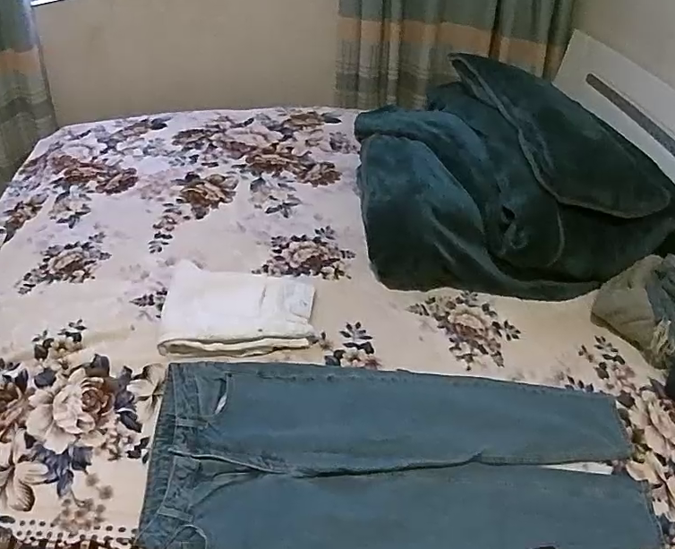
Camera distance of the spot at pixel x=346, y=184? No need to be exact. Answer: approximately 1.3m
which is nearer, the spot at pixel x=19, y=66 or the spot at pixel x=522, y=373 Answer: the spot at pixel x=522, y=373
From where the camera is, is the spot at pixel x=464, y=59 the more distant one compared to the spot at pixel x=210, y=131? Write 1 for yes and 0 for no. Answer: 0
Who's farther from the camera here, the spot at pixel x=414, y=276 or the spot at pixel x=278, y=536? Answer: the spot at pixel x=414, y=276
